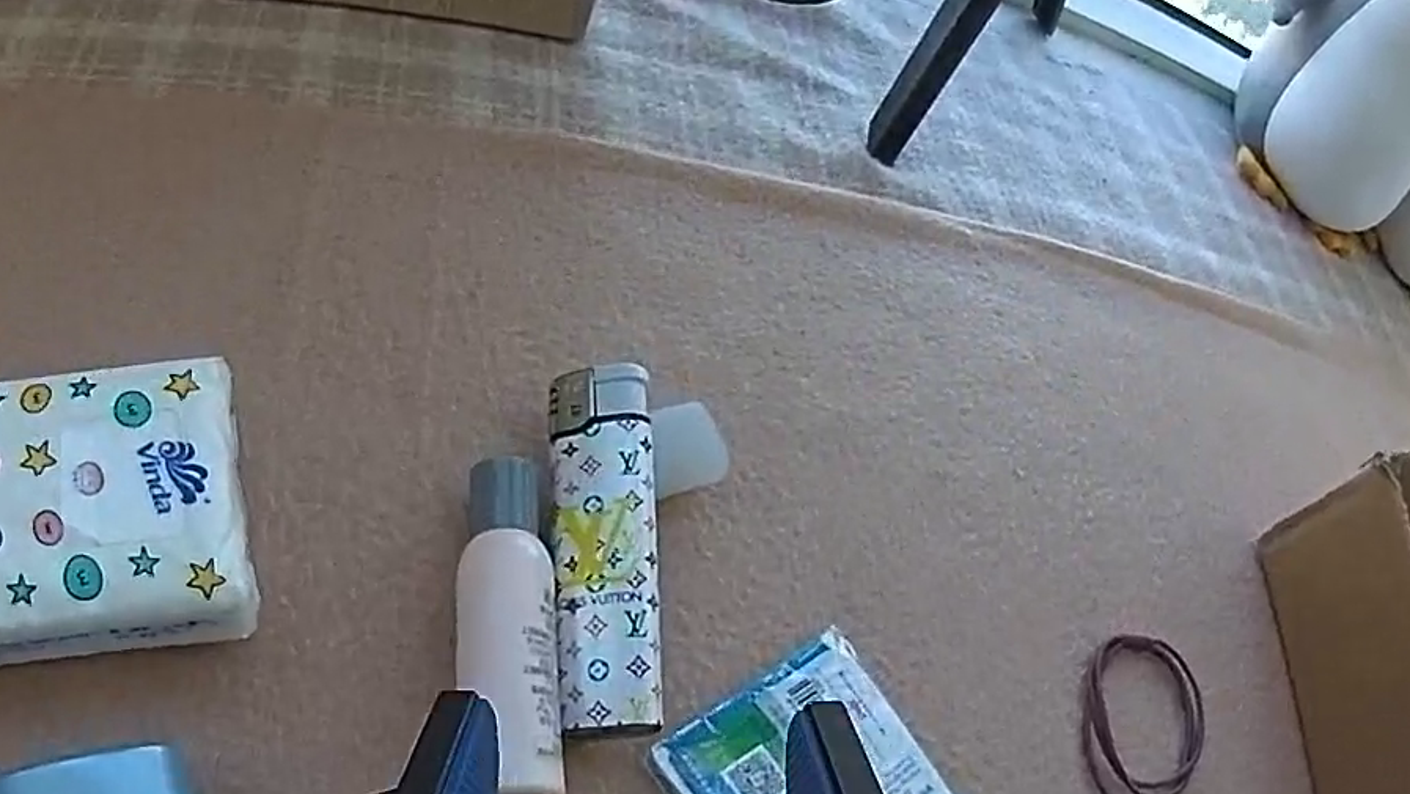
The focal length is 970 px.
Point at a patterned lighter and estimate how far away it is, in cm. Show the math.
Pixel: (609, 565)
Opposite edges: (552, 551), (658, 548)
Span in the image = √((658 − 552)² + (551 − 548)²) = 106 px
Physical span ≈ 2.2 cm
Depth = focal length × physical span ÷ span in the image = 970 × 2.2 ÷ 106 = 20.1 cm
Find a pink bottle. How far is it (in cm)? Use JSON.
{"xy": [510, 628], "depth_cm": 18.5}
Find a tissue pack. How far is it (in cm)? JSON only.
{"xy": [63, 502], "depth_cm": 15.5}
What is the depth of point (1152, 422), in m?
0.309
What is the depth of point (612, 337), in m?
0.248
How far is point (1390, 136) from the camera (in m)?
0.386
